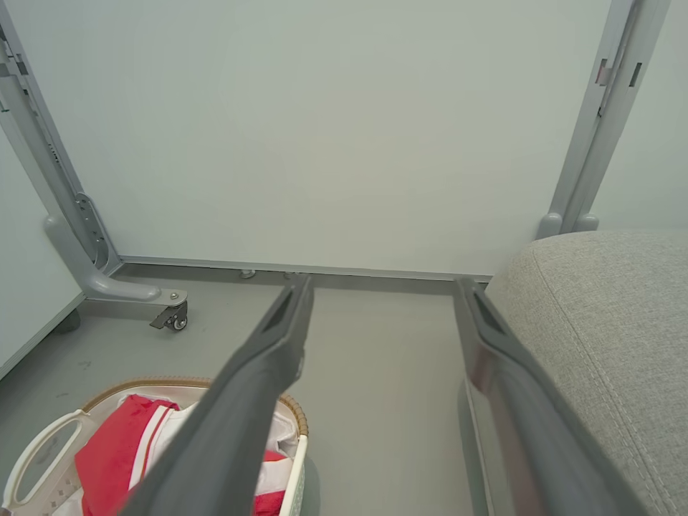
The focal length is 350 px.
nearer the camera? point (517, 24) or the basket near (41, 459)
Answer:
Going with the basket near (41, 459).
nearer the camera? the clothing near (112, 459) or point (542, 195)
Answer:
Going with the clothing near (112, 459).
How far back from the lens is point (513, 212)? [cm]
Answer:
Its depth is about 66.3 cm.
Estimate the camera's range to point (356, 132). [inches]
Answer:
It's 24.6 in away.
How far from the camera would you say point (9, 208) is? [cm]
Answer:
Looks like 59.6 cm.
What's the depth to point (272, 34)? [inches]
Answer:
The depth is 21.9 in.
